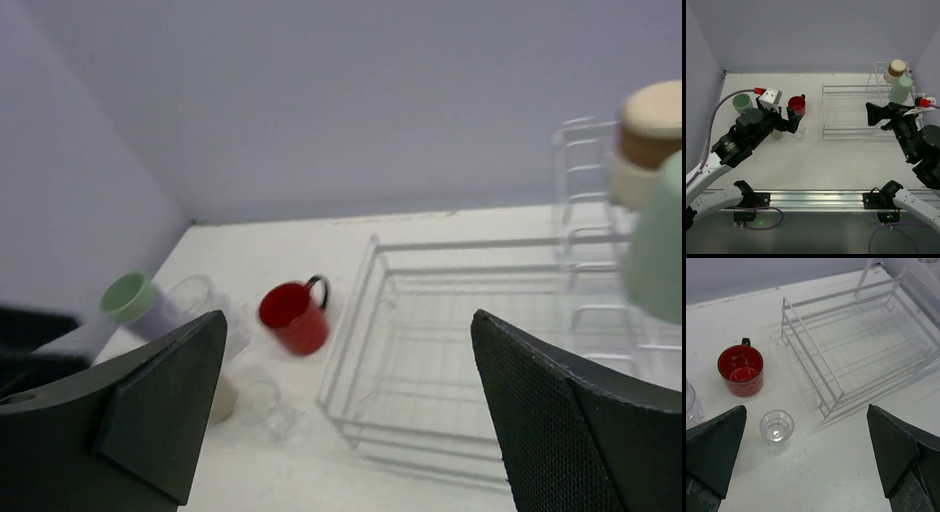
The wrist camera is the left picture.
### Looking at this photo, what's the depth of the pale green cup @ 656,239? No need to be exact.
26 cm from the camera.

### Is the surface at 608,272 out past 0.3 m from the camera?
yes

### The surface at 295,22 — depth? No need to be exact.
Its depth is about 62 cm.

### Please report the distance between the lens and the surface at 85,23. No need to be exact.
Somewhere near 73 cm.

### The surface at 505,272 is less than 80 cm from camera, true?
yes

